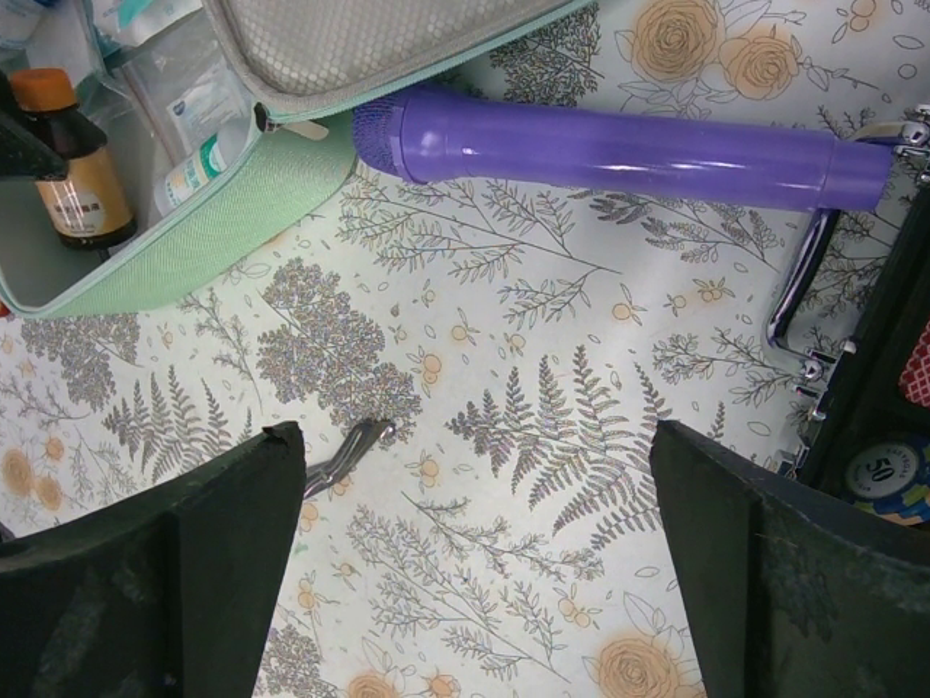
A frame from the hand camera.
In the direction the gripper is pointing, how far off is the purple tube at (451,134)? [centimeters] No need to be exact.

18 centimeters in the pointing direction.

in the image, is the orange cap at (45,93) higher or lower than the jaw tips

The orange cap at (45,93) is higher in the image.

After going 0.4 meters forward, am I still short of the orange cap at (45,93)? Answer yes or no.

No.

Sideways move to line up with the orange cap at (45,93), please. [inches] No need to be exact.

My estimate is 9 inches to the left.

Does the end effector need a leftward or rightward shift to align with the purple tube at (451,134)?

Going by the photo, left.

